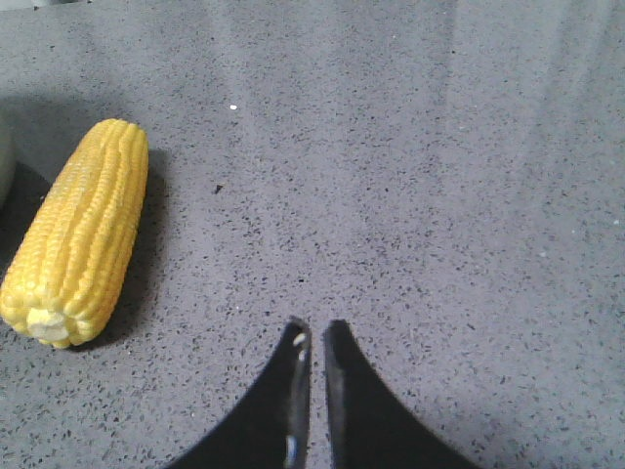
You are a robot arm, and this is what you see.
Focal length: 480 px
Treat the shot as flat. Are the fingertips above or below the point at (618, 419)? above
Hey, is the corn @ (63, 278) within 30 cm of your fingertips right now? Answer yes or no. yes
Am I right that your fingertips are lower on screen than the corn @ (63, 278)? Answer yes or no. yes
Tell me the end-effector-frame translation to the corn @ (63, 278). left: 11.1 cm / down: 2.7 cm / forward: 9.4 cm
